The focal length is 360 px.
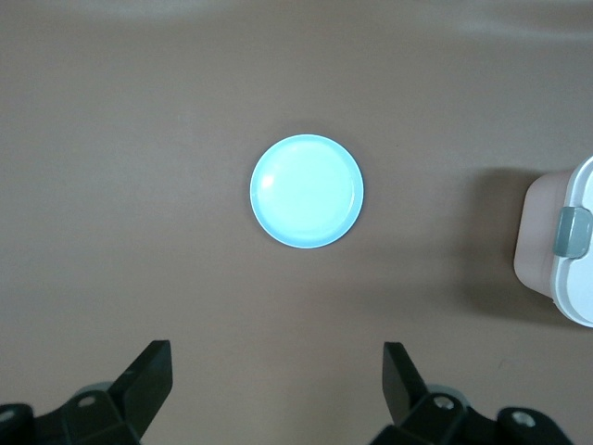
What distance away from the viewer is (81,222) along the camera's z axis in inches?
23.97

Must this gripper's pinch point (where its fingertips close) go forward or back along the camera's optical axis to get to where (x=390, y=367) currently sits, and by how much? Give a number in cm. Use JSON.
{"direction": "back", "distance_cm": 2.5}

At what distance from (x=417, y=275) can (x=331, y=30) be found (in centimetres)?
43.7

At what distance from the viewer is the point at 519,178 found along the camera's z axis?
608 mm

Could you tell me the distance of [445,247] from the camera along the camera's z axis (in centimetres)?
61.5

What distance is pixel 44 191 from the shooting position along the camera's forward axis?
605 millimetres

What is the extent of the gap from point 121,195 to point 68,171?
0.100 meters

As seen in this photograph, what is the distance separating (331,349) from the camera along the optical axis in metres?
0.625

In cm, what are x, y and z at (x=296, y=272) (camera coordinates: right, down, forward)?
(-0.6, 7.8, 61.6)

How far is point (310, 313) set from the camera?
620 mm

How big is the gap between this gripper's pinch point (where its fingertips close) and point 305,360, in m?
0.492

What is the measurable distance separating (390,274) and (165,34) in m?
0.552

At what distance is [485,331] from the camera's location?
0.624 metres

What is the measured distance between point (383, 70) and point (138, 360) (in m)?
0.591

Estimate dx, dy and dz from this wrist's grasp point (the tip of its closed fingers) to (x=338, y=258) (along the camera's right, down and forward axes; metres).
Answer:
(0.077, -0.008, 0.451)

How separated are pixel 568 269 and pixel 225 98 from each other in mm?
559

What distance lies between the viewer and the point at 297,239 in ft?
1.973

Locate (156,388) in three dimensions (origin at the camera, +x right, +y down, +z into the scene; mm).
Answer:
(-54, 62, 135)

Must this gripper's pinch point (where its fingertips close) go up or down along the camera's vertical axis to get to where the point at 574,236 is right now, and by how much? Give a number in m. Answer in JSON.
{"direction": "up", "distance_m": 0.049}

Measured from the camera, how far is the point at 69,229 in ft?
2.000

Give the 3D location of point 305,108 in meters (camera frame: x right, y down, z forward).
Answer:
(0.010, -0.196, 0.599)

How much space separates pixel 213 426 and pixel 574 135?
802 mm
